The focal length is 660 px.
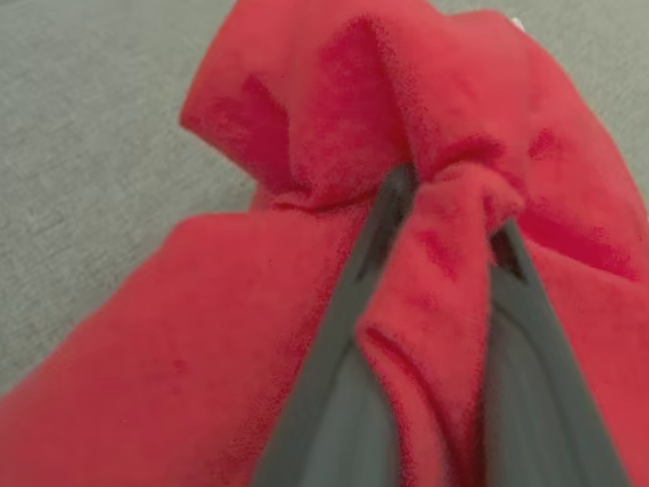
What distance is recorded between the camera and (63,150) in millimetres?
235

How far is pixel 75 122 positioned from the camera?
24.2 cm

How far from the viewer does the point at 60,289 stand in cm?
20.8

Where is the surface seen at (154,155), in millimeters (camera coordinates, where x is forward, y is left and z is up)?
(238, 59, 32)

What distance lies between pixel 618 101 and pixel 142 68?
0.710 feet

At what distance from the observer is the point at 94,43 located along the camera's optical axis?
0.873 feet

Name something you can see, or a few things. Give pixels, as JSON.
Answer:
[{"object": "garment", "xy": [311, 78]}]

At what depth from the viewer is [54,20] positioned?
0.893 feet

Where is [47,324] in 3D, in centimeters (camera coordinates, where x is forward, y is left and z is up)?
(20.3, 7.8, -2.2)

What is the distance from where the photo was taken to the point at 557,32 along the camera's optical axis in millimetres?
317

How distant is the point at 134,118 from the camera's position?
246 mm

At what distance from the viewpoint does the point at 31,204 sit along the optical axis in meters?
0.222
